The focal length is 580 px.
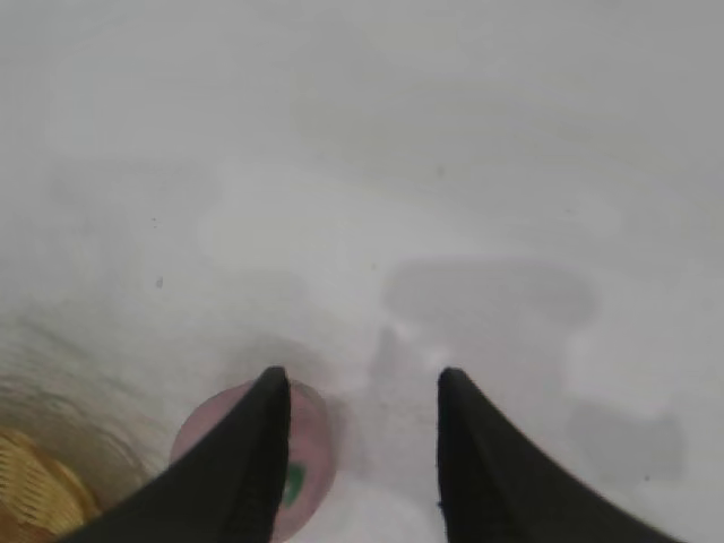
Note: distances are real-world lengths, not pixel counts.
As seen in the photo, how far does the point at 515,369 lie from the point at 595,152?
0.10 metres

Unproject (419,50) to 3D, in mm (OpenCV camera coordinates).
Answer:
(25, -99, 275)

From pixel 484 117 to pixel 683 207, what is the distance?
0.09 meters

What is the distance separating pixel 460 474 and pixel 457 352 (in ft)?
0.50

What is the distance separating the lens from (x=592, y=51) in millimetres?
258

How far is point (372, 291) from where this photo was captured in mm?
262

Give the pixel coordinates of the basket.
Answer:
[34, 488]

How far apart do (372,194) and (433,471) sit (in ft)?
0.41

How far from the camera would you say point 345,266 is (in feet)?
0.87

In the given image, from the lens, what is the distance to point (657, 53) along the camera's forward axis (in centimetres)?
25.2

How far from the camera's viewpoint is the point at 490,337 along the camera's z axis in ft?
0.81

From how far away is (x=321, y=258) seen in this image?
269 millimetres

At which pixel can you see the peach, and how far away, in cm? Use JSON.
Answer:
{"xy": [311, 444], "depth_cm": 23.2}

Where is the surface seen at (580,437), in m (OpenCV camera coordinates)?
(0.087, 0.072, 0.235)

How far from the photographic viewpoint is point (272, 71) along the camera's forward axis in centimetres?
28.9

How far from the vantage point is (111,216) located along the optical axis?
0.969ft

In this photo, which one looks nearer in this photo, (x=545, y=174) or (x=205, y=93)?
(x=545, y=174)

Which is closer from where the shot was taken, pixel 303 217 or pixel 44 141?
pixel 303 217
